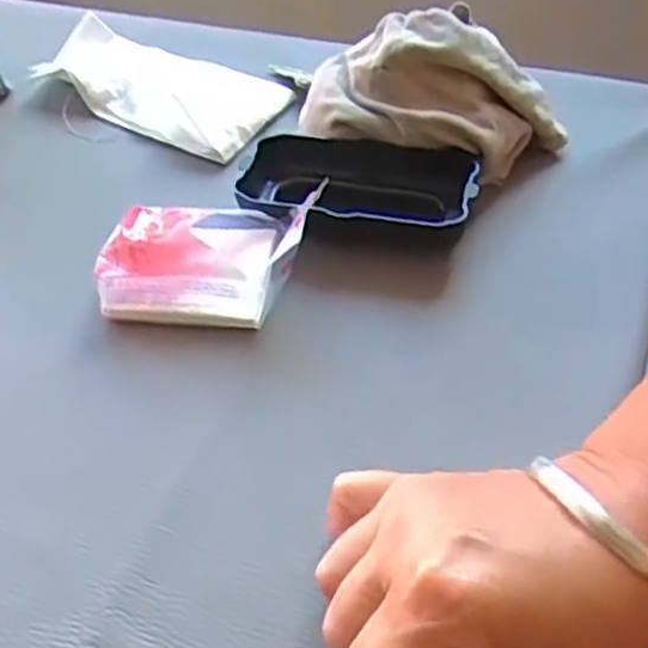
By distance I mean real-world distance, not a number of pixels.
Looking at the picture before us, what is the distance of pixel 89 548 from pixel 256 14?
157.8 cm

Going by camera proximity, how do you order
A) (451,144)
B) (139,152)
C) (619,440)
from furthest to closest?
(139,152)
(451,144)
(619,440)

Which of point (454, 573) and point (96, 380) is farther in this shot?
point (96, 380)

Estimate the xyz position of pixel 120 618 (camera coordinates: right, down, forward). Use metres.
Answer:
(-0.071, 0.103, 0.278)

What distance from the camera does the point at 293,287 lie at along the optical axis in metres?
0.37

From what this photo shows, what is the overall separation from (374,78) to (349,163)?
4.2cm

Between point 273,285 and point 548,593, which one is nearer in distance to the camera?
point 548,593

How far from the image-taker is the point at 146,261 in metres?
0.35

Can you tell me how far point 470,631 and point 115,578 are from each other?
0.470 ft

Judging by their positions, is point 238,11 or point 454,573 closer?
point 454,573

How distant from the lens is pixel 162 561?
291 millimetres

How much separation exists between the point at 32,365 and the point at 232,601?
0.15 metres

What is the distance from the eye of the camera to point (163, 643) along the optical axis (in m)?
0.27

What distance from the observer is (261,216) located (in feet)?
1.23

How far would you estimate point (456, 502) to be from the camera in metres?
0.23

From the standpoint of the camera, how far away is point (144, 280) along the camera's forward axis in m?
0.36

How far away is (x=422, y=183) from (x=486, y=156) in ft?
0.11

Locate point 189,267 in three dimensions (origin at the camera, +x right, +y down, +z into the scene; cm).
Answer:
(-5.9, -2.5, 35.2)

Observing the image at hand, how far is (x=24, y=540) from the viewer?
0.30 metres

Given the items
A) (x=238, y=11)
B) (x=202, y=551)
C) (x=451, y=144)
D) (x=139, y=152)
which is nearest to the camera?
(x=202, y=551)

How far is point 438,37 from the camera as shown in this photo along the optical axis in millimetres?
381

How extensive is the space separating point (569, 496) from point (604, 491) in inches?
0.53

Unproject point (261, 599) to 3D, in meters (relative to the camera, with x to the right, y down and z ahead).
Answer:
(-0.022, 0.097, 0.280)
